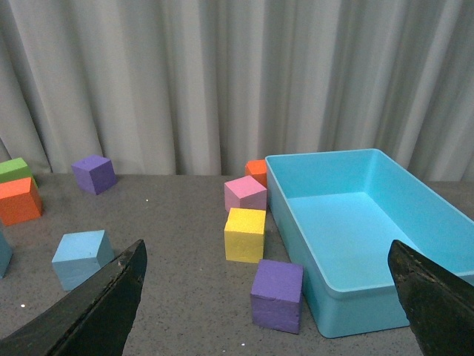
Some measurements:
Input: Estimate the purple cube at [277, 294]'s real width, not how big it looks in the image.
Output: Roughly 5.9 centimetres
